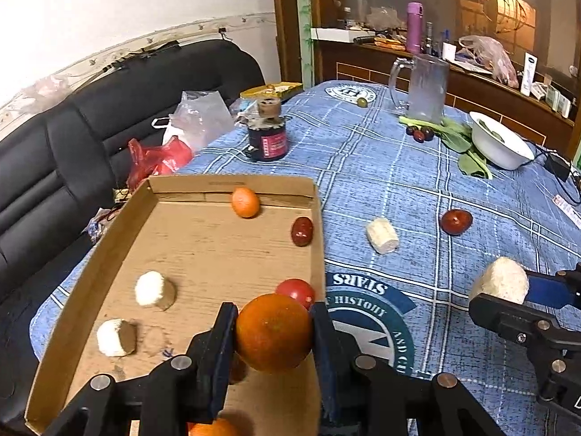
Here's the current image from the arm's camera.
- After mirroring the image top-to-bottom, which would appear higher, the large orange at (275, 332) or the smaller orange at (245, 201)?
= the large orange
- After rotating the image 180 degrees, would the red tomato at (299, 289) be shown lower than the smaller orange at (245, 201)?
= no
